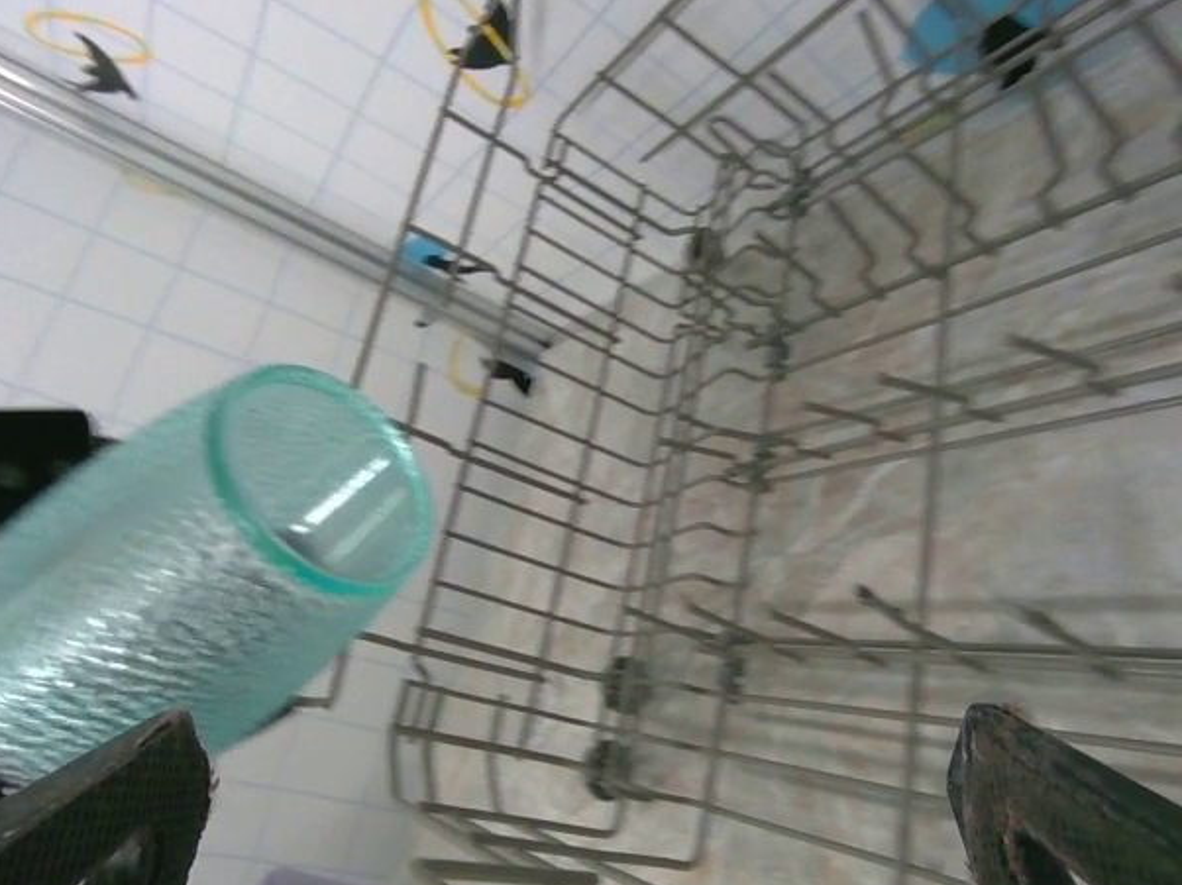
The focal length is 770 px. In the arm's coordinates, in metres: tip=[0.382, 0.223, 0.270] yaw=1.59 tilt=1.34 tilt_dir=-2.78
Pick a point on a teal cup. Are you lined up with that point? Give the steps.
Teal cup: at (183, 554)
Going straight down, the gripper lands: right of the picture
Error right in the picture: about -0.054 m
Error up in the picture: about 0.041 m
Picture right, in the arm's axes = (cos(yaw), sin(yaw)) = (cos(1.59), sin(1.59)) = (-0.019, 1.000)
Picture up, in the arm's axes = (-sin(yaw), cos(yaw)) = (-1.000, -0.019)
Move = error right * picture right + error up * picture up = -0.054 * (-0.019, 1.000) + 0.041 * (-1.000, -0.019) = (-0.040, -0.055) m
Goal = tip + move = (0.382, 0.223) + (-0.040, -0.055) = (0.342, 0.168) m
Distance to move = sqrt((-0.040)^2 + (-0.055)^2) = 0.068 m
Lined up (within 0.02 m)? 0.068 >= 0.02, so no
